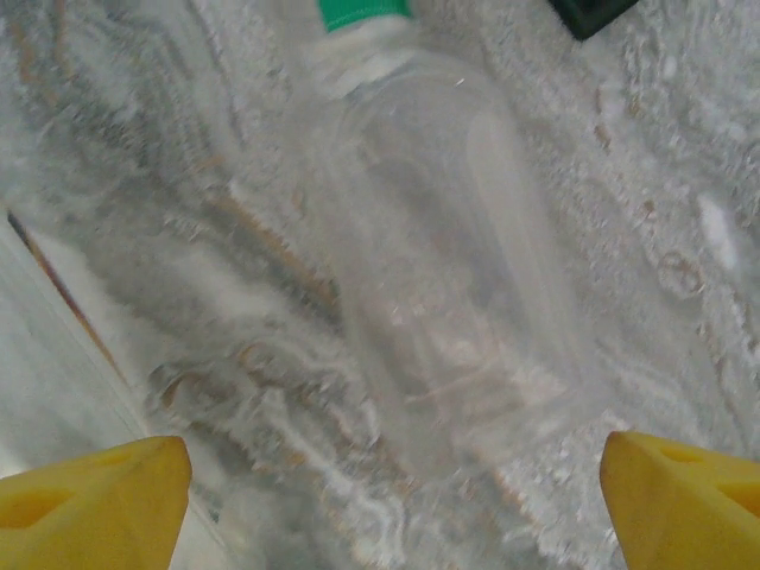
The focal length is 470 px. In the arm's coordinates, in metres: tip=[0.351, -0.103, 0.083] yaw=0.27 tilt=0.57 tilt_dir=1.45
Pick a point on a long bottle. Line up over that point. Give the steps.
Long bottle: at (468, 339)
Going straight down, the gripper lands at: (346, 404)
Offset right in the picture ≈ 0.044 m
Offset up in the picture ≈ 0.021 m
Picture right, in the arm's axes = (cos(yaw), sin(yaw)) = (cos(0.27), sin(0.27)) = (0.964, 0.267)
Picture up, in the arm's axes = (-sin(yaw), cos(yaw)) = (-0.267, 0.964)
Move = offset right * picture right + offset up * picture up = 0.044 * (0.964, 0.267) + 0.021 * (-0.267, 0.964) = (0.037, 0.032) m
Target = tip + move = (0.351, -0.103) + (0.037, 0.032) = (0.388, -0.071) m
Distance to move = sqrt(0.037^2 + 0.032^2) = 0.049 m
Lined up to begin with (within 0.02 m)? 0.049 >= 0.02, so no
